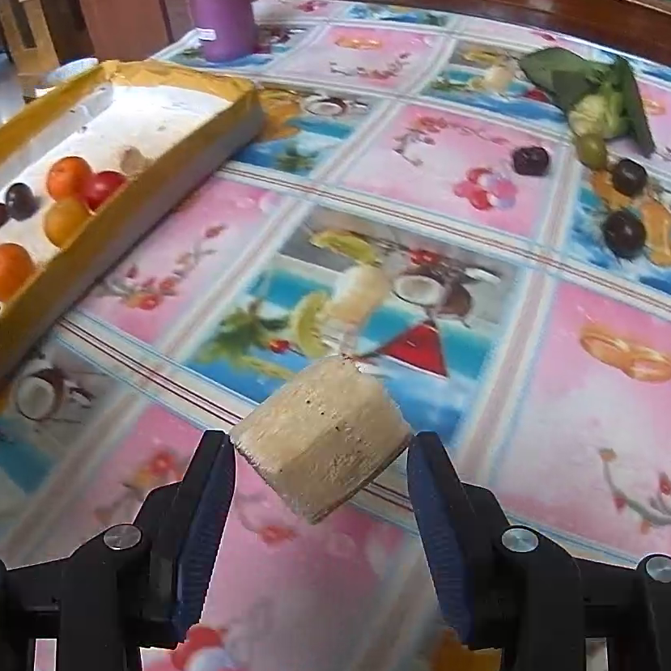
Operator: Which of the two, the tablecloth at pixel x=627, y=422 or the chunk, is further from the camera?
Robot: The tablecloth.
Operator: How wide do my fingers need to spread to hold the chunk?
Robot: ~37 mm.
